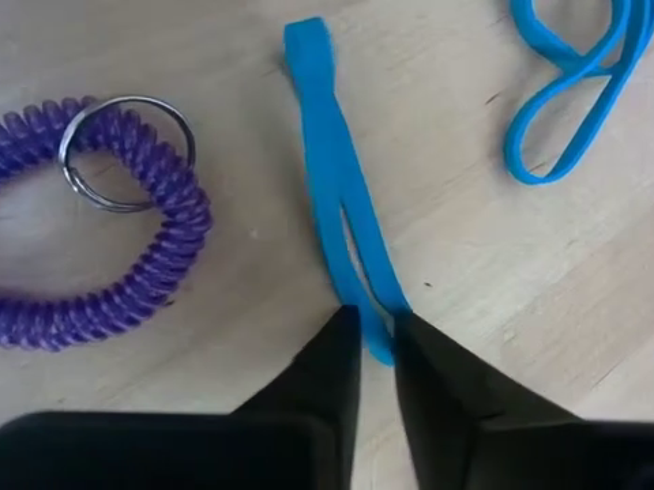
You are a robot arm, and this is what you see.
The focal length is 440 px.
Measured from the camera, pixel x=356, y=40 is 0.096 meters away.
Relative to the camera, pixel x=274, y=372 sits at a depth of 0.097 meters.
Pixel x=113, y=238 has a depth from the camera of 0.082 meters.
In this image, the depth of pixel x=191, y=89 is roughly 0.083 meters.
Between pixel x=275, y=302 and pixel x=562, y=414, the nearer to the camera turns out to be pixel x=562, y=414.
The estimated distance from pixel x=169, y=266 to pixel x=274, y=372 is 0.034 meters.
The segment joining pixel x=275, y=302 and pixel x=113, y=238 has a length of 0.035 meters.
